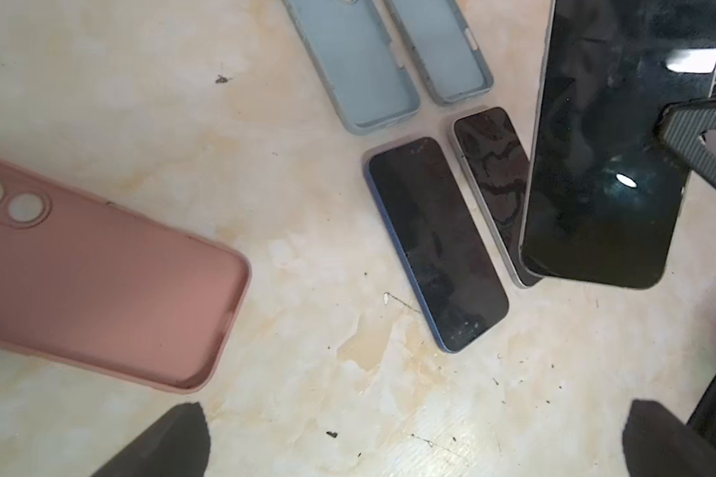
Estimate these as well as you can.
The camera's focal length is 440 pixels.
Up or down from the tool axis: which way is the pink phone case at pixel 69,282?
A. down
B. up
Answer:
A.
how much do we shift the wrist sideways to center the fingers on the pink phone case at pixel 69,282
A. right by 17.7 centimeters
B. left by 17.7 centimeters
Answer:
B.
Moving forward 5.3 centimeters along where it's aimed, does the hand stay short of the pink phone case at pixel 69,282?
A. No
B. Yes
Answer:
B.
